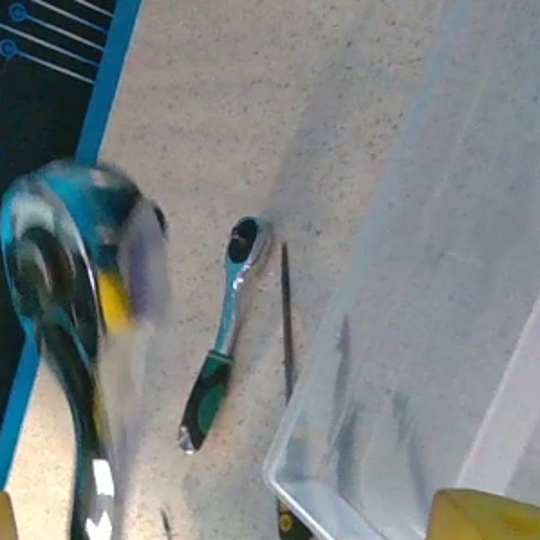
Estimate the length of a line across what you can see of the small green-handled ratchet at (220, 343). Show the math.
Actual size: about 15.2 cm
Opposite edges: (189, 453), (256, 218)
Size in the image = sqrt((256 - 189)^2 + (453 - 218)^2) = 244 px
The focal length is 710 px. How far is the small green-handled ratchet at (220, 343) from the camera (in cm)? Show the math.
Depth = focal length * actual size / size in the image = 710 * 15.2 / 244 = 44.2 cm
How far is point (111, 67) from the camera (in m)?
0.724
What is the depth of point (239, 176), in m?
0.489
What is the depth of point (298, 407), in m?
0.395
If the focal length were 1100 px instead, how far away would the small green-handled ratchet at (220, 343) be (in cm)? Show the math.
Depth = focal length * actual size / size in the image = 1100 * 15.2 / 244 = 68.5 cm
